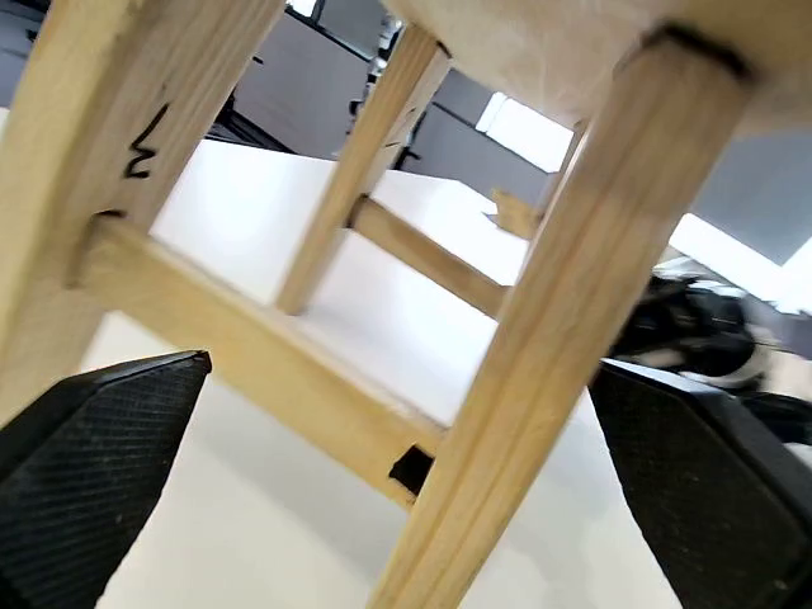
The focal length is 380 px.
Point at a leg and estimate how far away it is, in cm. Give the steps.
Pixel: (570, 316)
Edges: (505, 304), (600, 358)
Span in the image = sqrt((600 - 505)**2 + (358 - 304)**2) = 109 px
Real span ~ 2.2 cm
Distance from the camera = focal length * real span / span in the image = 380 * 2.2 / 109 = 7.7 cm
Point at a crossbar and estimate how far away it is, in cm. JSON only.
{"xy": [254, 367], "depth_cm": 10.9}
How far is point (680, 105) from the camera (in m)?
0.06
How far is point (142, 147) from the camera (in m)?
0.11
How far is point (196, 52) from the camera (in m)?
0.10
